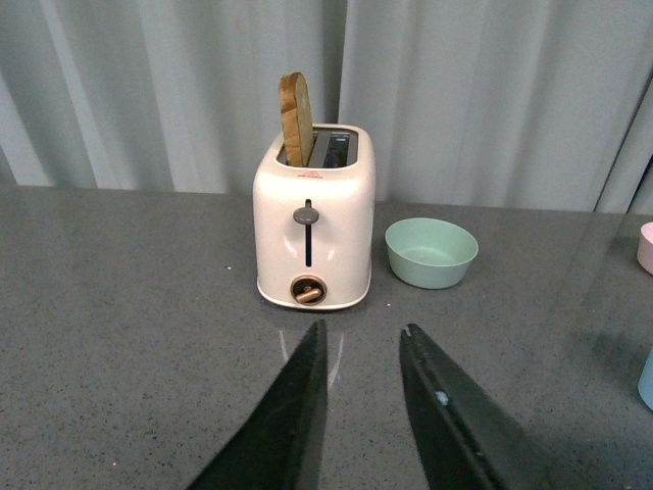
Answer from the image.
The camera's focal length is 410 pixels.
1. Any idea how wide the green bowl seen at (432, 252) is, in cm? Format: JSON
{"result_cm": 11.3}
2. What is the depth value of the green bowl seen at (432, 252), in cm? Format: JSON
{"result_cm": 58.3}
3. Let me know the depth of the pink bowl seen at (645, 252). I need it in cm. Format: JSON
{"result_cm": 56.0}
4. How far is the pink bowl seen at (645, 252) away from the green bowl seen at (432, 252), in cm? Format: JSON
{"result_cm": 29.2}
